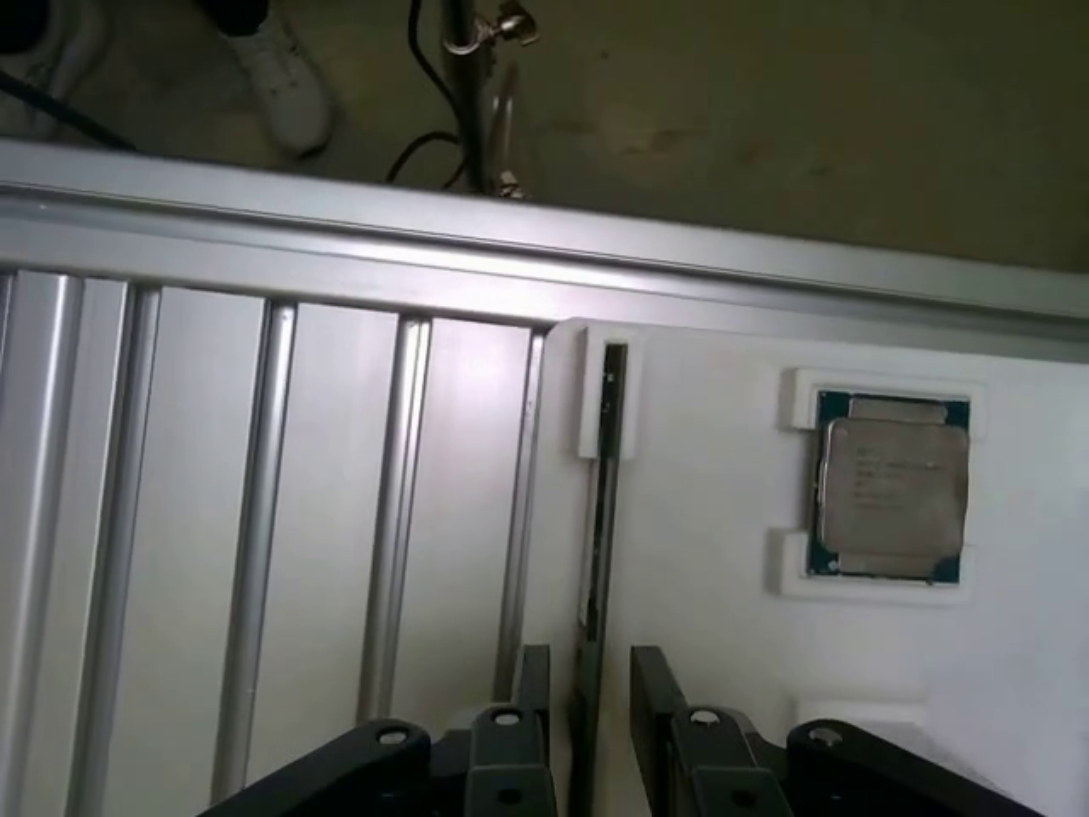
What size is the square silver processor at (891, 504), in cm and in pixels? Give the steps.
Real span ~ 4.4 cm
Endpoints: (884, 576), (900, 420)
Apparent span = sqrt((900 - 884)**2 + (576 - 420)**2) = 157 px
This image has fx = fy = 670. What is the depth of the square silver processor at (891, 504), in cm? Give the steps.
Depth = focal length * real span / apparent span = 670 * 4.4 / 157 = 18.8 cm
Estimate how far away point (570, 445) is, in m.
0.193
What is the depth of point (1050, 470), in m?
0.203
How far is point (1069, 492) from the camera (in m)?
0.203
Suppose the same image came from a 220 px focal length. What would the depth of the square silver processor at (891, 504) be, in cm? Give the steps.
Depth = focal length * real span / apparent span = 220 * 4.4 / 157 = 6.2 cm
